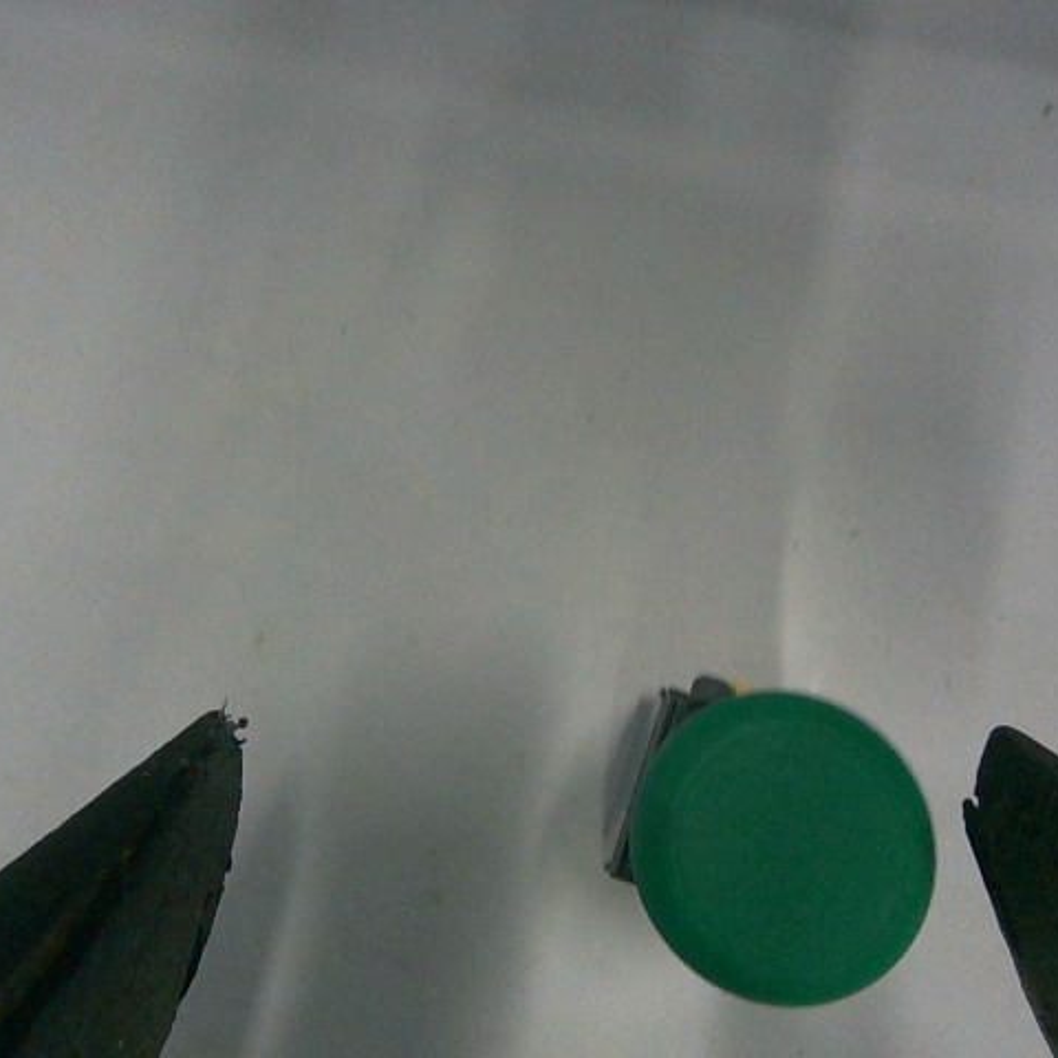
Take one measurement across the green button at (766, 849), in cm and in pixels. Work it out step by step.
Real size ~ 3.7 cm
Endpoints: (741, 998), (793, 694)
Apparent size = sqrt((793 - 741)**2 + (998 - 694)**2) = 308 px
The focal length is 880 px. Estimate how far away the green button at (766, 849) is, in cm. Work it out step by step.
Depth = focal length * real size / apparent size = 880 * 3.7 / 308 = 10.6 cm
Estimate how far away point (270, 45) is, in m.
0.229
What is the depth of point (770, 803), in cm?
10.8
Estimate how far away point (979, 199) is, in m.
0.219
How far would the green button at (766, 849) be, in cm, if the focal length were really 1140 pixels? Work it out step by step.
Depth = focal length * real size / apparent size = 1140 * 3.7 / 308 = 13.7 cm
